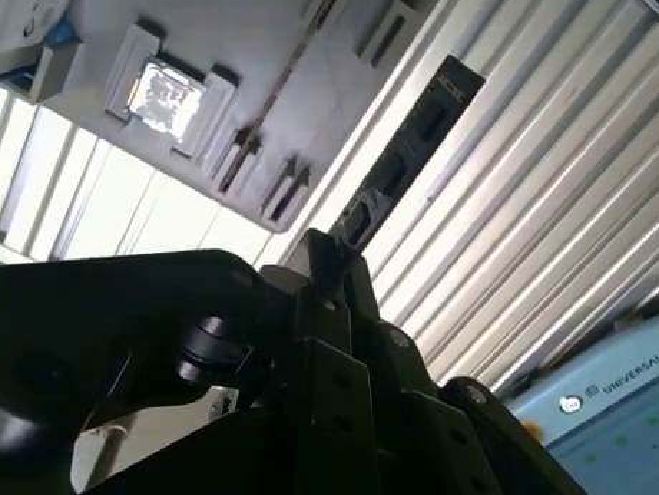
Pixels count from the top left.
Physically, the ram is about 2 inches in length.
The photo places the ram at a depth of 5 inches.
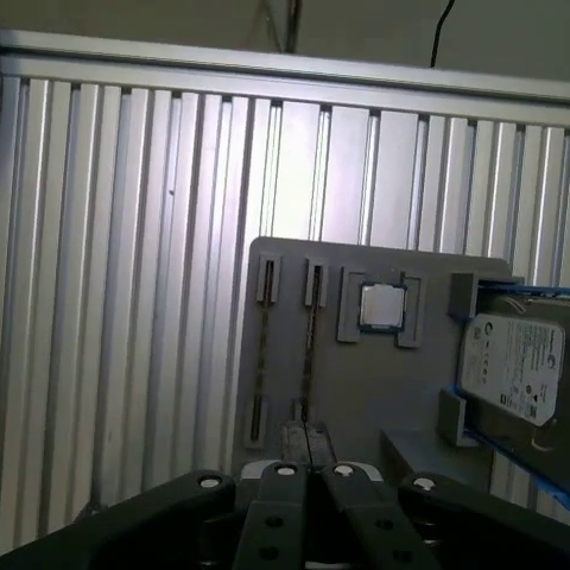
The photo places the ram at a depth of 14 inches.
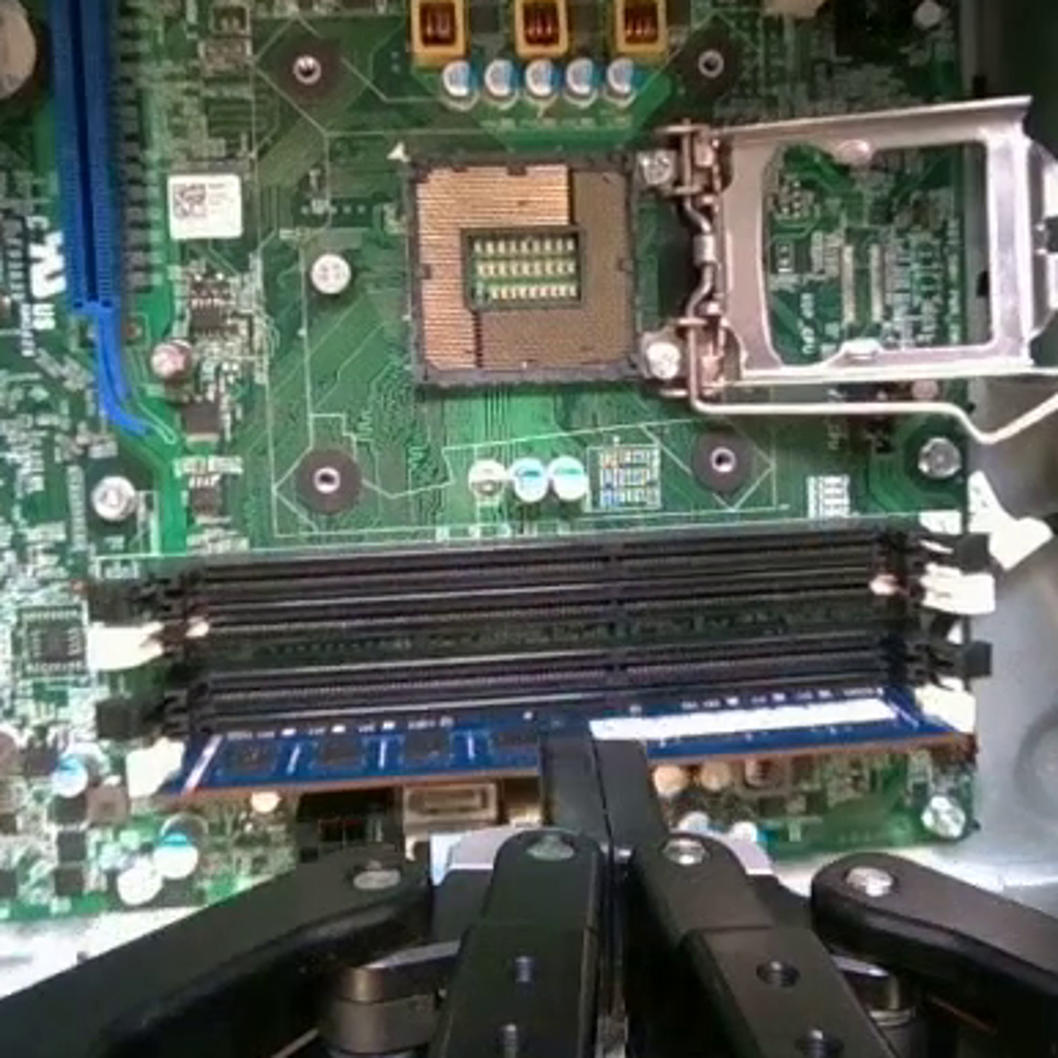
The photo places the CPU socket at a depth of 8 inches.
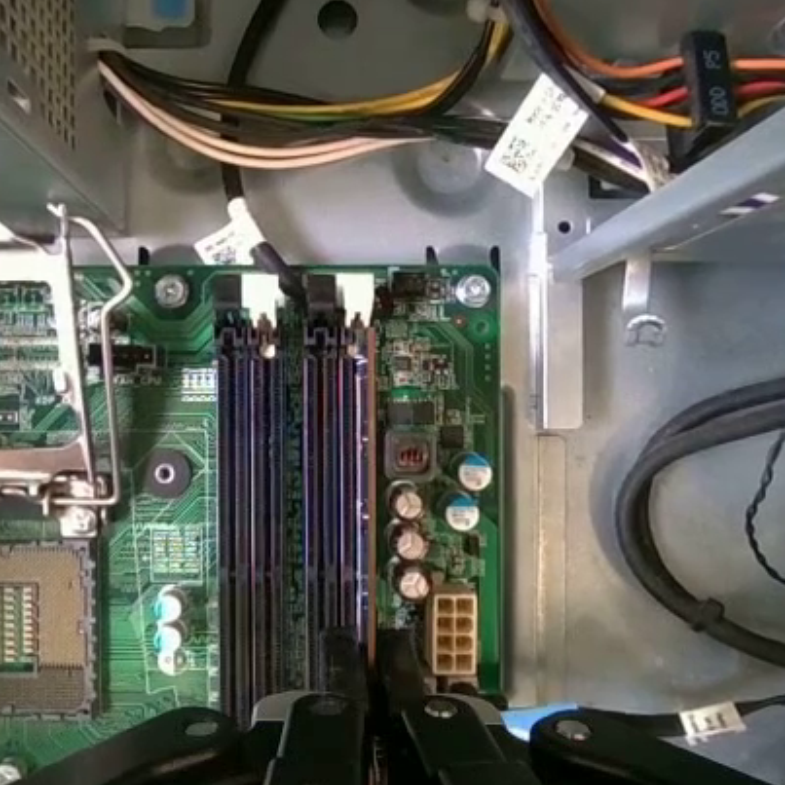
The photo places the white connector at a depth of 7 inches.
